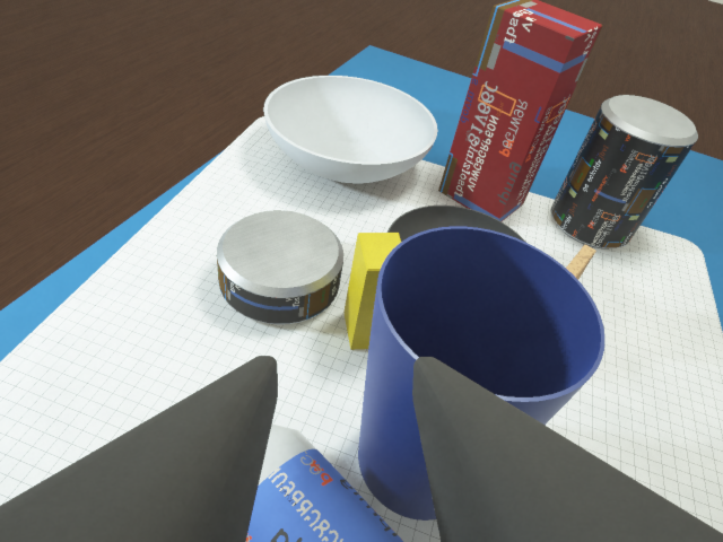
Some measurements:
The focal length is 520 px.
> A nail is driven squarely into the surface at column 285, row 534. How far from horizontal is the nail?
62 degrees.
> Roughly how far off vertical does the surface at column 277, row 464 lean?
86 degrees.
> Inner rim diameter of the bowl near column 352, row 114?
148 mm.
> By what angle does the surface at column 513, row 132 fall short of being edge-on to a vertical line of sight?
0 degrees.
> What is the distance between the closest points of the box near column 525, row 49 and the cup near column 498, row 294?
191 mm.
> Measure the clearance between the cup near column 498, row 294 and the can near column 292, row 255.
77 mm.
